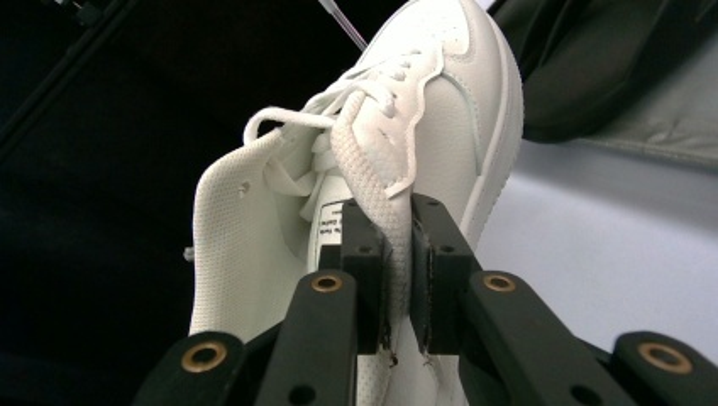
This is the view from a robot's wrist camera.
<question>Is the point at (381,200) in front of the point at (686,95), as seen from the camera?
A. Yes B. No</question>
<answer>A</answer>
<question>What depth does the camera see the point at (298,224) at?
A. 3.4 centimeters B. 1.6 centimeters C. 14.6 centimeters D. 7.0 centimeters</question>
<answer>C</answer>
<question>Say which is nearer to the lens: the point at (27,102) or the point at (381,171).
A. the point at (381,171) B. the point at (27,102)</question>
<answer>A</answer>
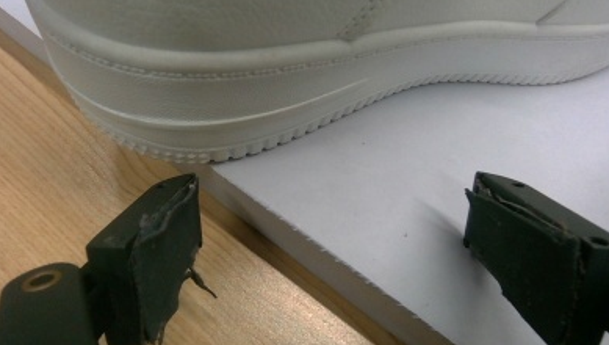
<question>Is the point at (199,30) in front of the point at (401,145), as seen from the camera?
A. Yes B. No</question>
<answer>A</answer>
<question>What depth does the camera see the point at (202,91) at?
A. 11.4 centimeters B. 5.7 centimeters C. 4.0 centimeters D. 8.1 centimeters</question>
<answer>D</answer>
<question>Say which is nearer to the lens: the point at (38,55) or the point at (299,199).
A. the point at (38,55) B. the point at (299,199)</question>
<answer>B</answer>
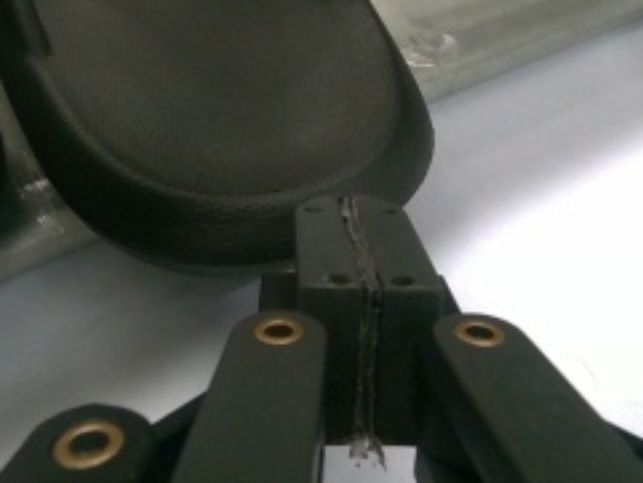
<question>Is the point at (548,473) in front of the point at (310,153), as seen from the camera?
A. No B. Yes</question>
<answer>B</answer>
<question>What depth does the camera see the point at (361,156) at?
A. 18.1 centimeters B. 8.0 centimeters C. 12.0 centimeters D. 27.2 centimeters</question>
<answer>C</answer>
<question>Say which is nearer to the lens: the point at (265,140) or the point at (612,337).
A. the point at (265,140) B. the point at (612,337)</question>
<answer>A</answer>
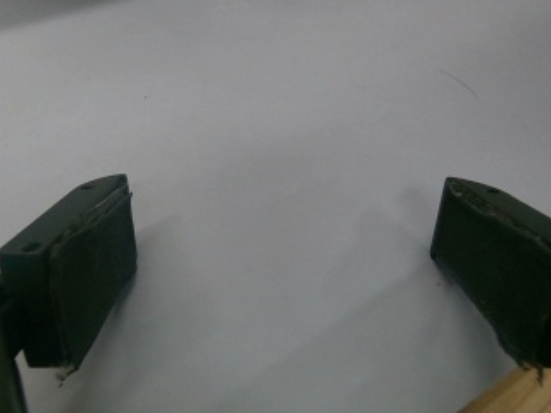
<question>Is the point at (35,353) in front of the point at (303,260), as seen from the camera?
A. Yes B. No</question>
<answer>A</answer>
<question>What depth does the camera see the point at (143,307) at?
A. 9.5 centimeters B. 15.8 centimeters</question>
<answer>A</answer>
<question>Say which is nearer to the lens: the point at (500,35) or the point at (538,288).
A. the point at (500,35) B. the point at (538,288)</question>
<answer>B</answer>
